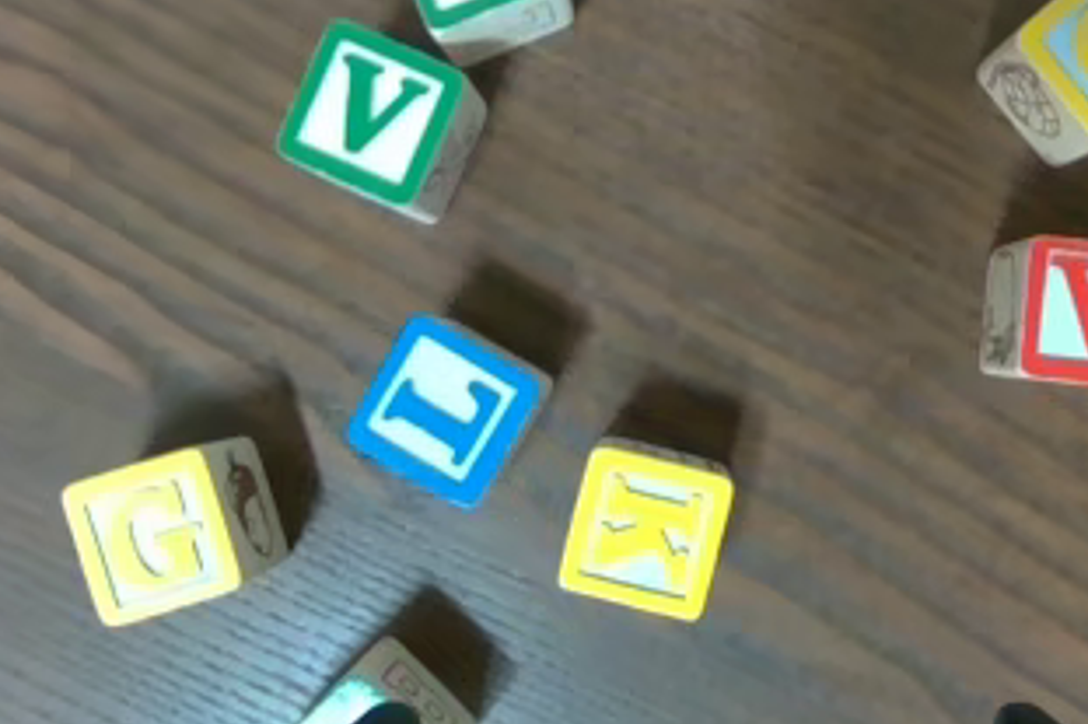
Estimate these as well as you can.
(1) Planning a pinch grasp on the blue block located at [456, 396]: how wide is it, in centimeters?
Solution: Roughly 3.1 cm.
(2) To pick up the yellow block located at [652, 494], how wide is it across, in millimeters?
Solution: Roughly 30 mm.
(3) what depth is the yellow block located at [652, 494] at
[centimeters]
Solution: Roughly 23.0 cm.
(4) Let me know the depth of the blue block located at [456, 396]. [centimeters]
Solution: Roughly 22.9 cm.
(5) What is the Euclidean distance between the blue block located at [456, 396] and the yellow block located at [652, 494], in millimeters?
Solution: Roughly 44 mm.
